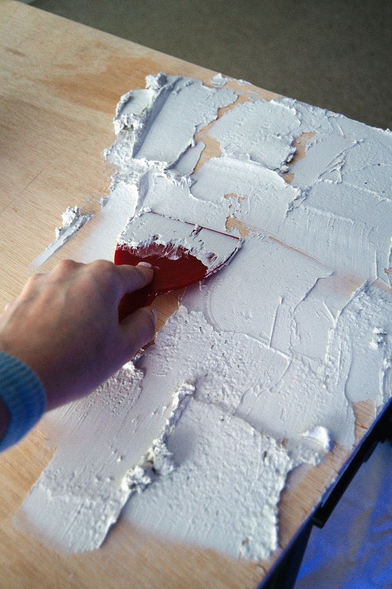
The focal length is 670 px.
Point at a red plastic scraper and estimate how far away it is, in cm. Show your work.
Location: (171, 254)
Edge pixels: (114, 262), (242, 239)
Size in the image = √((242 − 114)² + (262 − 239)²) = 130 px
Real size ≈ 9.5 cm
Distance = focal length × real size / size in the image = 670 × 9.5 / 130 = 49.0 cm
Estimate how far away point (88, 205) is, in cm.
54.1
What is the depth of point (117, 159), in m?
0.573
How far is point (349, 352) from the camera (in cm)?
44.3
